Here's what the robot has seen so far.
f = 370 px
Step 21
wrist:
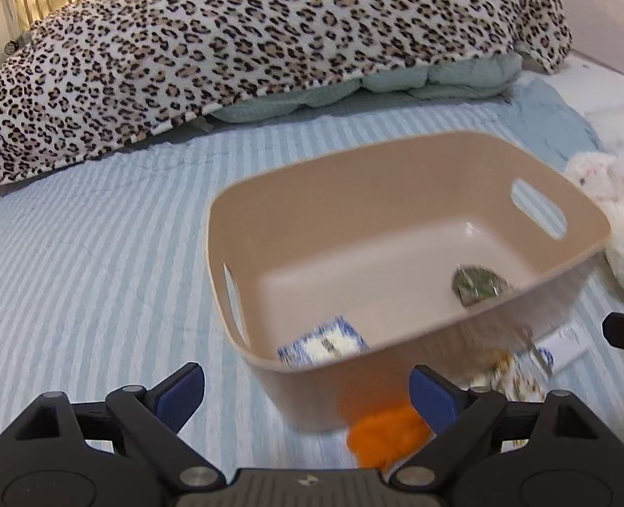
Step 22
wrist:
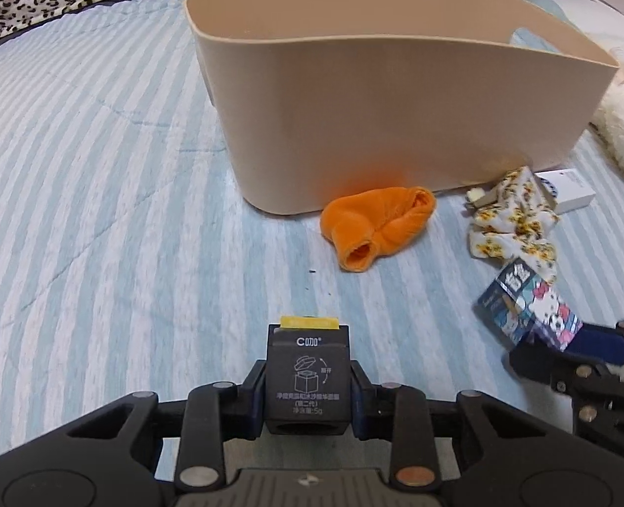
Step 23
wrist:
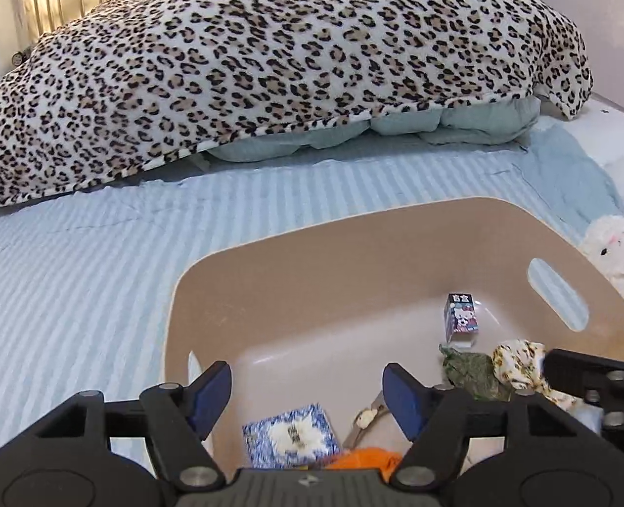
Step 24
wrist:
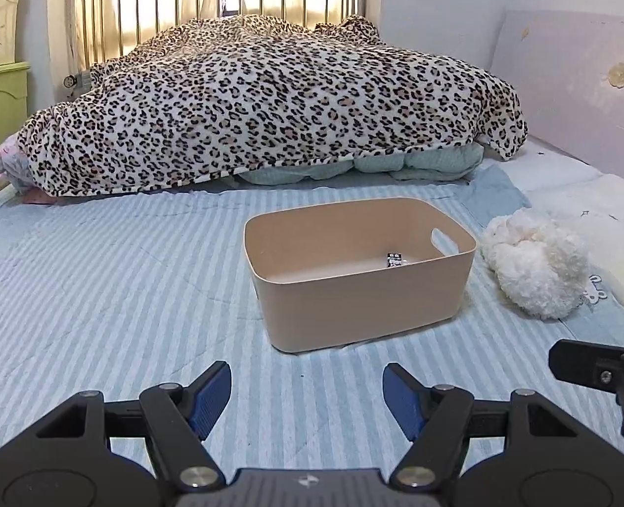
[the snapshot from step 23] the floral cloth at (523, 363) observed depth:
251 mm
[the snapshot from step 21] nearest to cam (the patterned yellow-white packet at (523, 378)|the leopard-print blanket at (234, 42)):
the patterned yellow-white packet
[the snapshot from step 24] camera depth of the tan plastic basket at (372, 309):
439 mm
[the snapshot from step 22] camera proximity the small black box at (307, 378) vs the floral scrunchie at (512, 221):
the small black box
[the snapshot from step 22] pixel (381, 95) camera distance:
155 mm
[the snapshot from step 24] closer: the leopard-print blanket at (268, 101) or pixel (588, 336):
pixel (588, 336)
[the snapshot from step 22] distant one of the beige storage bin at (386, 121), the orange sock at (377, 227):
the orange sock
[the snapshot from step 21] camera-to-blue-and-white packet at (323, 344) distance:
292 mm
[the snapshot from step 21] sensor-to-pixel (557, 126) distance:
571 mm
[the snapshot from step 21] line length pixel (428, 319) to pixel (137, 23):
668 mm
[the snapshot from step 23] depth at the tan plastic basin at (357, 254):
311 mm
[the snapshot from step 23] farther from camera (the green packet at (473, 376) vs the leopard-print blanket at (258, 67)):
the leopard-print blanket
